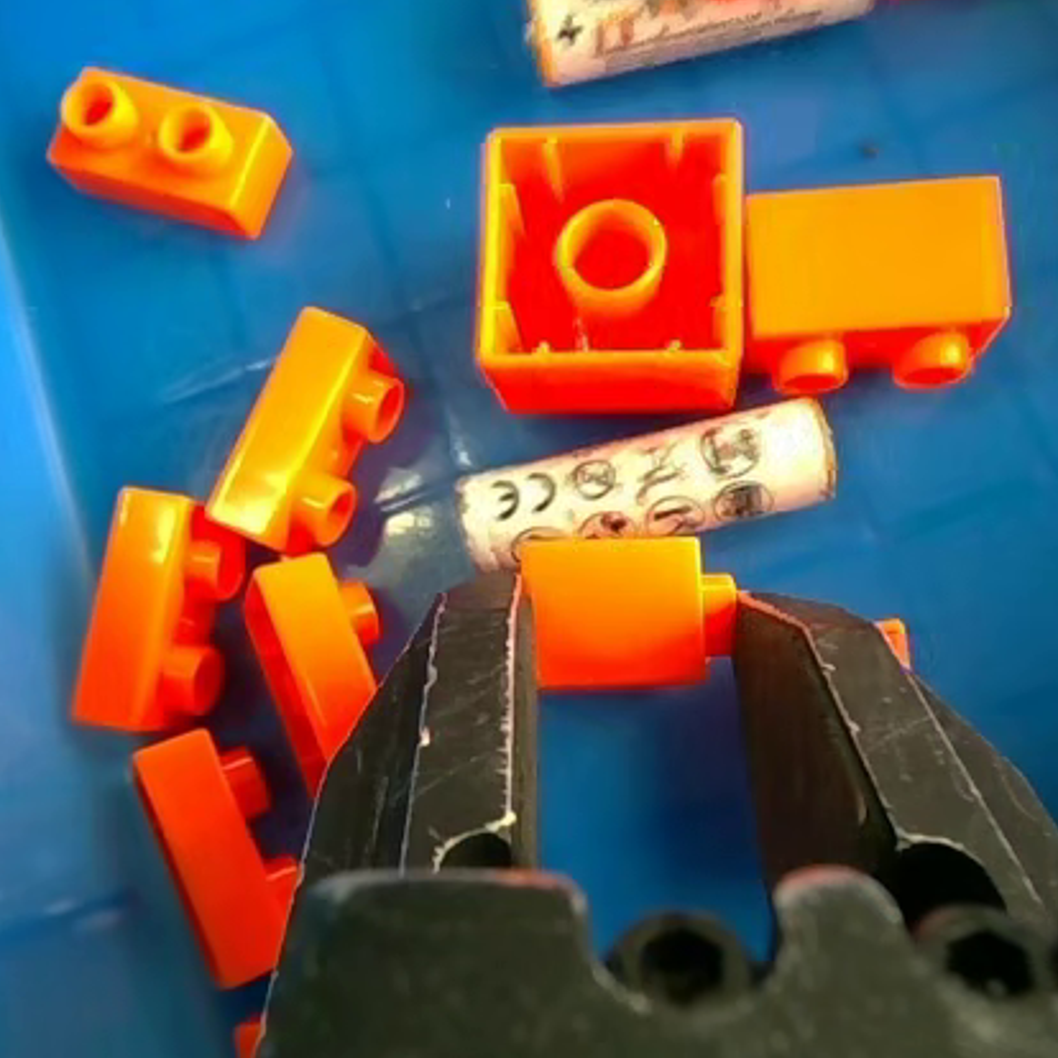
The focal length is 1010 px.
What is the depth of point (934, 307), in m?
0.121
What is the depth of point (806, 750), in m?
0.086
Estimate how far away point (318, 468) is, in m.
0.129
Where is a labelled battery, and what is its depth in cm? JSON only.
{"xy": [757, 463], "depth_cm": 12.2}
